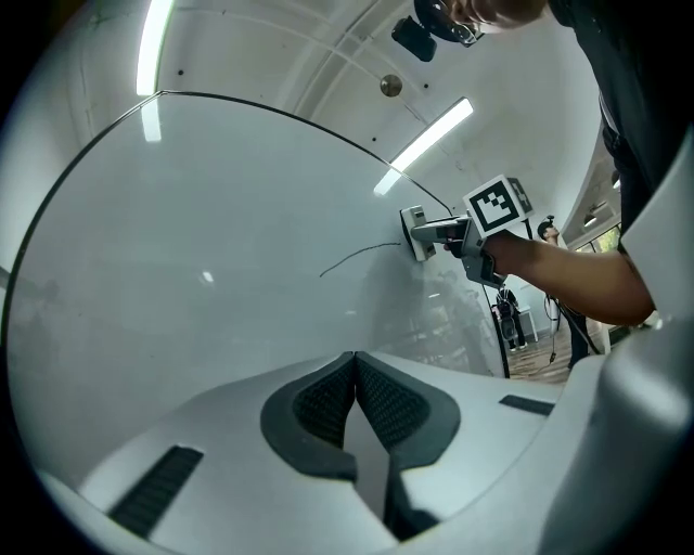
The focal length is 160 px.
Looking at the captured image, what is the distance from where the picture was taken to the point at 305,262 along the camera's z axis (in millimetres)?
213

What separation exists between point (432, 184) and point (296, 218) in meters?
3.126

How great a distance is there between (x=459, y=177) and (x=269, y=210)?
3.323 meters

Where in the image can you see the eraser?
[423,252]

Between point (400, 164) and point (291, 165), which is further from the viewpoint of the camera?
point (400, 164)

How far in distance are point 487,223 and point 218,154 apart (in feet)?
1.395

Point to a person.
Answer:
(554, 232)

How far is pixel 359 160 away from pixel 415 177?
2.539 m

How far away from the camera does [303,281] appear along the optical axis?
200mm

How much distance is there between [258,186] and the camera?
21.7cm

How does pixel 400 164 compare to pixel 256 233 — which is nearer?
pixel 256 233

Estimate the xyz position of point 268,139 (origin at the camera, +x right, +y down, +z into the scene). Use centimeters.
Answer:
(-17.5, -29.4, 27.1)

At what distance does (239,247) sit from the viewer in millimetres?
171

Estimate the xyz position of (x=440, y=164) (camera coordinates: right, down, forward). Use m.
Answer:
(1.441, -1.758, 2.095)

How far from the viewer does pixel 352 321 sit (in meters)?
0.215

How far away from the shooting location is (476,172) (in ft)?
7.086

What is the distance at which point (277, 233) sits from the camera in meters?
0.207

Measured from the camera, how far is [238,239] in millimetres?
173
